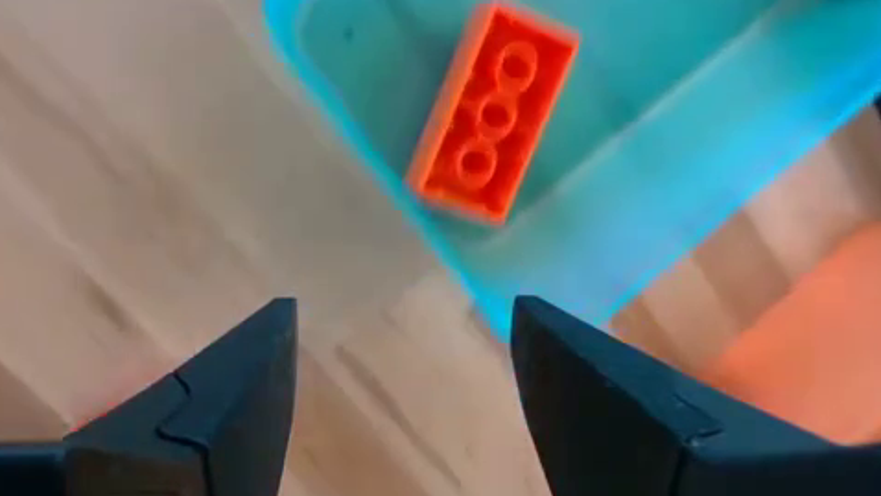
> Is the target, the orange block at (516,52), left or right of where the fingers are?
right
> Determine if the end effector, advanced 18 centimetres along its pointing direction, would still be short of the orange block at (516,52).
nope
